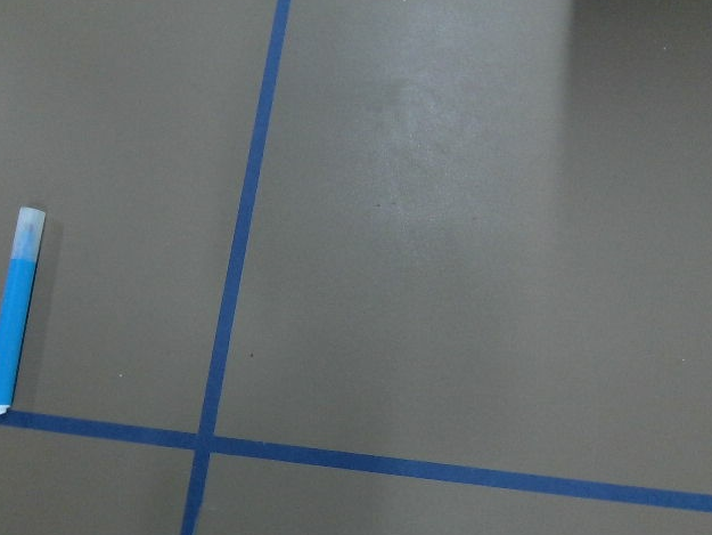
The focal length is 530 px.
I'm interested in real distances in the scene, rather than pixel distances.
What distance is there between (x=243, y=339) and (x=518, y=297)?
18.4 centimetres

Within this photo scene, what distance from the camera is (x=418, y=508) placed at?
323 millimetres

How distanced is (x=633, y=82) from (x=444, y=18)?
0.145 m

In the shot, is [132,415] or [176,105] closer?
[132,415]

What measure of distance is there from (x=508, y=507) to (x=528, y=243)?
0.552 feet

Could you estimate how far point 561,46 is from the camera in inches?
15.19

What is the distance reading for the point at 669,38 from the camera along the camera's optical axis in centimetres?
38.7

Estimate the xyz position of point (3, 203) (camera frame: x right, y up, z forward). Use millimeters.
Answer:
(-245, 44, 363)

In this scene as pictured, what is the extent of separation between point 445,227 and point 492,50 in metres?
0.140

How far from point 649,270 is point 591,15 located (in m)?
0.195

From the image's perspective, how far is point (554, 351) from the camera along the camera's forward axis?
13.45 inches

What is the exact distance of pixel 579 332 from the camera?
34.4 cm

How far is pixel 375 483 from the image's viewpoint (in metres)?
0.326

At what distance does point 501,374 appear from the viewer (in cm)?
33.9

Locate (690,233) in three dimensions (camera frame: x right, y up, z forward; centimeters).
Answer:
(22.8, 2.3, 35.7)

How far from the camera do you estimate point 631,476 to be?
326mm

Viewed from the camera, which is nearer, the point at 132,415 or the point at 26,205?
the point at 132,415

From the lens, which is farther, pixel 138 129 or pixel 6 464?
pixel 138 129

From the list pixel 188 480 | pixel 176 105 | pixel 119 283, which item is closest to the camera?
pixel 188 480

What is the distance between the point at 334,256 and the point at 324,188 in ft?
0.159

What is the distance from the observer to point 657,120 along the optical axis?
0.374 m

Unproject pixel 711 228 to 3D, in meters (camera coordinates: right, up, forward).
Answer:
(0.242, 0.026, 0.358)

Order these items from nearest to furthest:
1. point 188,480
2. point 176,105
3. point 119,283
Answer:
point 188,480, point 119,283, point 176,105
